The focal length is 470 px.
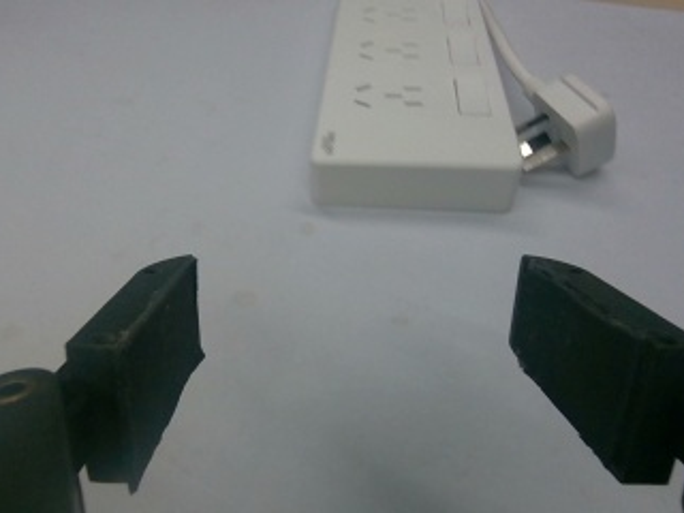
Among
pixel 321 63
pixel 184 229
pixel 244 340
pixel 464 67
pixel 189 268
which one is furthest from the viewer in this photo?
pixel 321 63

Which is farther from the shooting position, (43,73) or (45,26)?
(45,26)

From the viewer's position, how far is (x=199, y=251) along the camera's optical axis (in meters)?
0.19

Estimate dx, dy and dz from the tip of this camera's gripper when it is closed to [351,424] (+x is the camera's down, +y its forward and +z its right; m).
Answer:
(0.046, 0.033, 0.001)

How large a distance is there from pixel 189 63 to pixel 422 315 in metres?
0.23

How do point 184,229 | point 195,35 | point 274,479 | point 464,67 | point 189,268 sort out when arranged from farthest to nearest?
point 195,35 → point 464,67 → point 184,229 → point 274,479 → point 189,268

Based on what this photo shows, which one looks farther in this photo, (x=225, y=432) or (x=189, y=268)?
(x=225, y=432)

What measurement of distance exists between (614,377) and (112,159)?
23.6 centimetres

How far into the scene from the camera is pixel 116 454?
6.6 centimetres

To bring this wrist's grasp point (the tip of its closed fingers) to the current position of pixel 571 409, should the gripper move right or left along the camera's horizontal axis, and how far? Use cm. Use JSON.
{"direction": "right", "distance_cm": 3.9}

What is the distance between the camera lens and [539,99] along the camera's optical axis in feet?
0.69

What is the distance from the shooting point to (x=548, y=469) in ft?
0.45

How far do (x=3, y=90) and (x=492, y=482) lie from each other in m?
0.34

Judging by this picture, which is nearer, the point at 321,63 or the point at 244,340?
the point at 244,340

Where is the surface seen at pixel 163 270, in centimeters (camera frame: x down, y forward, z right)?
(0.3, 8.7, -3.4)

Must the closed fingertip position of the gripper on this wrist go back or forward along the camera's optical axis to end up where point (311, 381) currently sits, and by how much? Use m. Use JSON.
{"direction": "forward", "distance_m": 0.042}

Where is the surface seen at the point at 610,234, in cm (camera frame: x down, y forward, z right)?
(-0.9, 19.6, 10.9)

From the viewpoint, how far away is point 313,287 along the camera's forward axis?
0.589 ft

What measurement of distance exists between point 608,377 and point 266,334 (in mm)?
114

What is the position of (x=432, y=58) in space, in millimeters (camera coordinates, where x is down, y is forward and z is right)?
(-101, 241, 46)

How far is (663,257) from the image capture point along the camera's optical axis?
7.38 inches

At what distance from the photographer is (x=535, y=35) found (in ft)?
1.01

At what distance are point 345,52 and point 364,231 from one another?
0.365ft

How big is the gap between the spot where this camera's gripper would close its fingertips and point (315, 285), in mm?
69

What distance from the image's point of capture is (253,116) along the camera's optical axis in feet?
0.84

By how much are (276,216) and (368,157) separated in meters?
0.05

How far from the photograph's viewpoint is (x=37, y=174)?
226 mm
